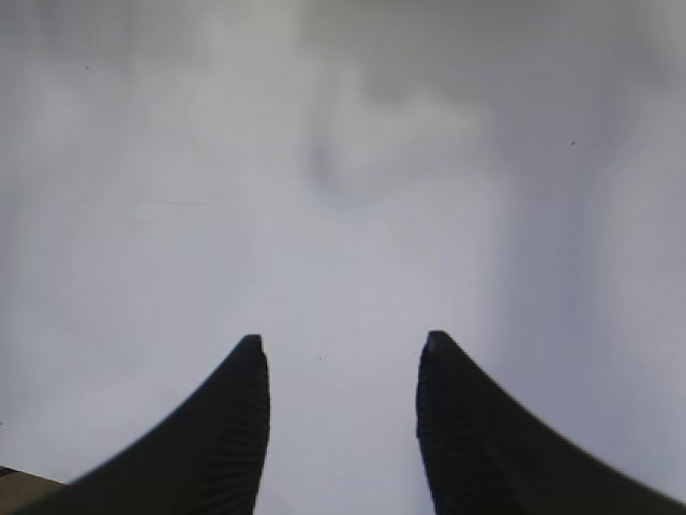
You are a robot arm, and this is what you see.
Say the depth of the point at (72, 63). A rough figure will do.
=> 0.31m or so.
Say how far the point at (131, 93) is from the point at (147, 164). A rough figure will do.
=> 0.04m or so.
Can you tell how far the point at (325, 237) is from the camera? A rough figure will do.
=> Roughly 0.30m from the viewpoint.
